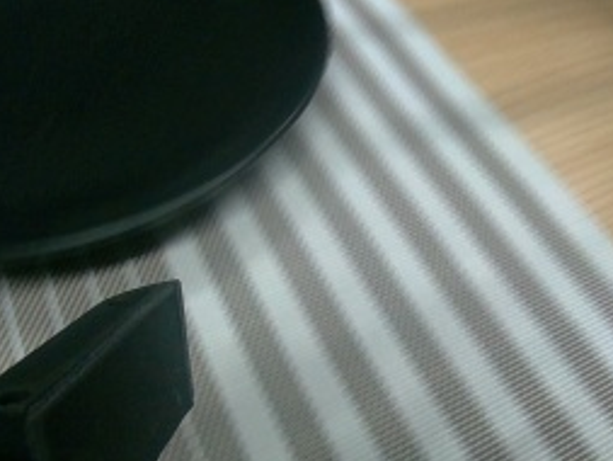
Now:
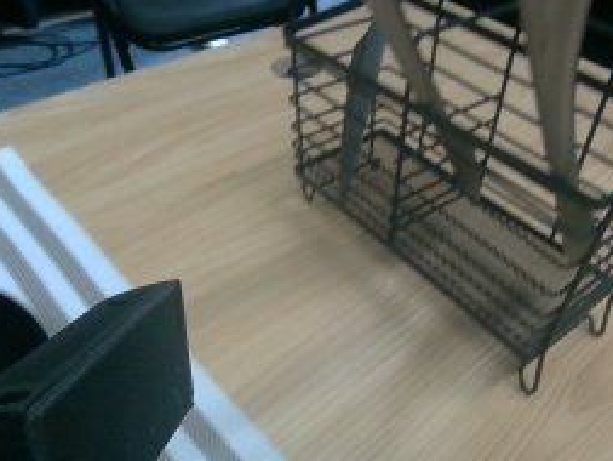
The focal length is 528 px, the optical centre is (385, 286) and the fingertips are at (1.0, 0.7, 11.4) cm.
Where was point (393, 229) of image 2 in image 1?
out of view
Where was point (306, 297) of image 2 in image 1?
[570, 26]
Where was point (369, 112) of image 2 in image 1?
out of view
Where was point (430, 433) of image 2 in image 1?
out of view
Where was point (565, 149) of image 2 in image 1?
out of view
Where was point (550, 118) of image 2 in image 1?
out of view
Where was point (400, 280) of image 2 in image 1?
out of view
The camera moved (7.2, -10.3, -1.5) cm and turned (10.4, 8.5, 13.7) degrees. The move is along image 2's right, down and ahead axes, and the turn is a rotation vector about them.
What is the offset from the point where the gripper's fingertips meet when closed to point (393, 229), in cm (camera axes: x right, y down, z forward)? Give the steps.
Same point in image 1: out of view, so can't triangulate
Depth: about 30.5 cm
Right of the camera = (x - centre x) * depth / focal length = (393 - 385) * 30.5 / 528 = 0.5 cm
Down from the camera = (y - centre y) * depth / focal length = (229 - 286) * 30.5 / 528 = -3.3 cm
Offset = (right, down, depth) - fingertips = (0.5, -3.3, 30.5) - (1.0, 0.7, 11.4) = (-0.5, -4.0, 19.1) cm
Between the fingers? no
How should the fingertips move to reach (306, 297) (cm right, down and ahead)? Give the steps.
Same point in image 1: (570, 26)
Lens distortion: small
Corrected for the turn = (570, 26) rotated by (-10.4, -8.5, -13.7) degrees = (428, 118)
Parallax in y = 118 - 297 = -179 px
Pixels from centre = 118 - 286 = -168 px
Depth = (focal length * move down - pixels from centre * move ahead) / parallax = (528 * (-10.3) - (-168) * (-1.5)) / (-179) = (-5438.4 - 252) / (-179) = -5690.4 / (-179) = 31.8 cm
Right of the camera = (x - centre x) * depth / focal length = (306 - 385) * 31.8 / 528 = -4.8 cm
Down from the camera = (y - centre y) * depth / focal length = (297 - 286) * 31.8 / 528 = 0.7 cm
Offset = (right, down, depth) - fingertips = (-4.8, 0.7, 31.8) - (1.0, 0.7, 11.4) = (-5.8, 0.0, 20.4) cm
Between the fingers? no
